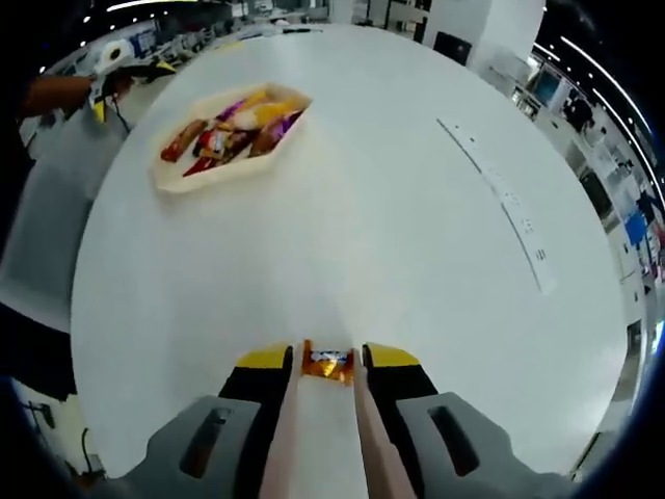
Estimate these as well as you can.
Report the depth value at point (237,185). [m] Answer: Roughly 0.197 m.
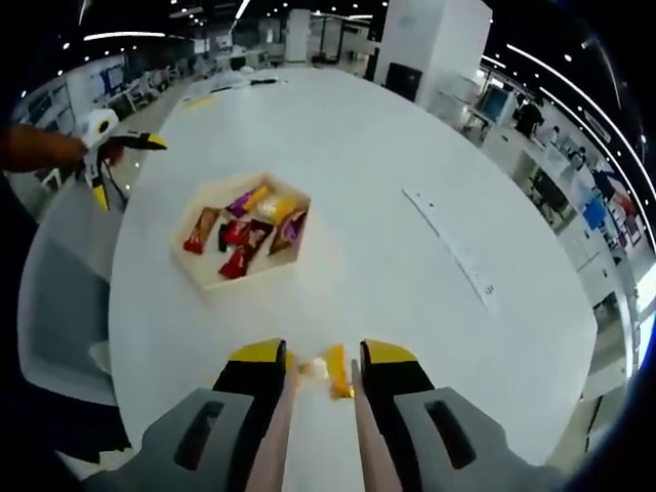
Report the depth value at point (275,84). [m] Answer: Roughly 0.879 m.
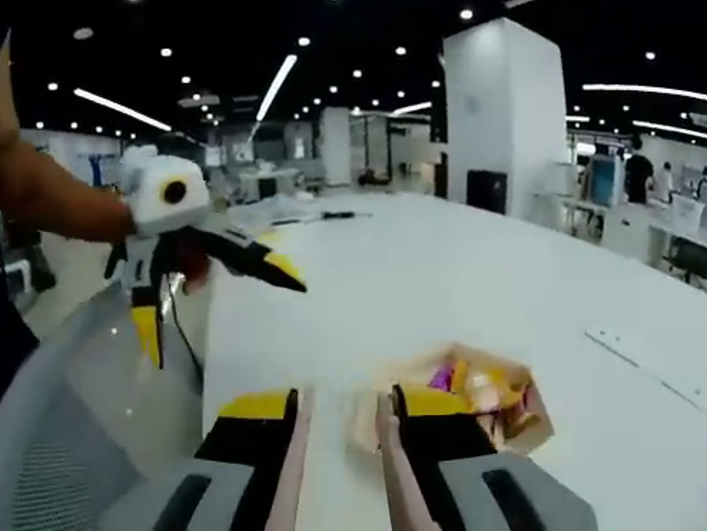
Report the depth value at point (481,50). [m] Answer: Roughly 2.408 m.
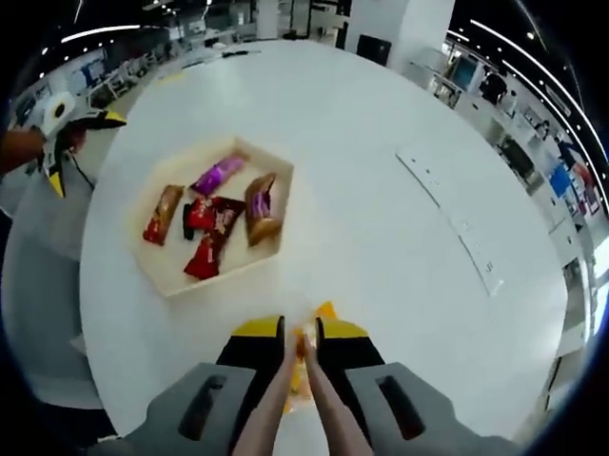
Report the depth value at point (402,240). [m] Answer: Roughly 0.230 m.
